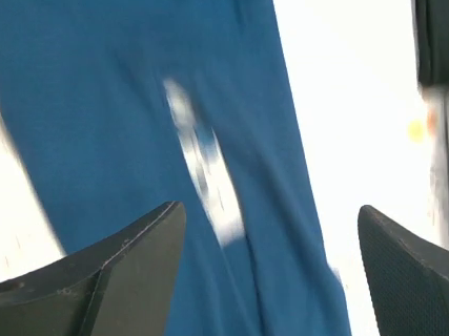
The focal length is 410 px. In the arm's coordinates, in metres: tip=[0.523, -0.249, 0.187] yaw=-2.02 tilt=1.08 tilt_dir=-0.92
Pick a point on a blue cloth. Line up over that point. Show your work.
Blue cloth: at (84, 6)
Spot straight below the gripper: (115, 194)
Offset right in the image ≈ -0.024 m
Offset up in the image ≈ 0.115 m
Image right, in the arm's axes = (cos(yaw), sin(yaw)) = (cos(-2.02), sin(-2.02)) = (-0.434, -0.901)
Image up, in the arm's axes = (-sin(yaw), cos(yaw)) = (0.901, -0.434)
Move = offset right · image right + offset up · image up = -0.024 · (-0.434, -0.901) + 0.115 · (0.901, -0.434) = (0.114, -0.028) m
Goal = tip + move = (0.523, -0.249) + (0.114, -0.028) = (0.637, -0.277) m
Length of the move = √(0.114² + (-0.028)²) = 0.117 m
Lined up before the move (within 0.02 m)? 0.117 ≥ 0.02, so no
